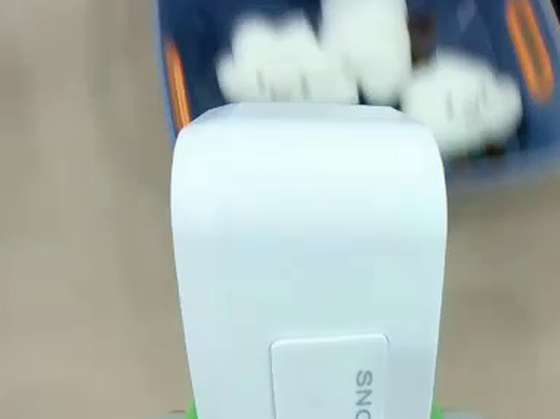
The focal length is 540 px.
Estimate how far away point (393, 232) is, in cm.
8.2
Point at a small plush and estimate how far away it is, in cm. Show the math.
Position in the image: (466, 102)
Endpoints: (428, 64), (502, 143)
Span in pixels = sqrt((502 - 428)**2 + (143 - 64)**2) = 108 px
Actual span ~ 8.4 cm
Distance = focal length * actual span / span in pixels = 540 * 8.4 / 108 = 42.0 cm
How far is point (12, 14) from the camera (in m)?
0.402
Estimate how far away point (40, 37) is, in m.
0.404
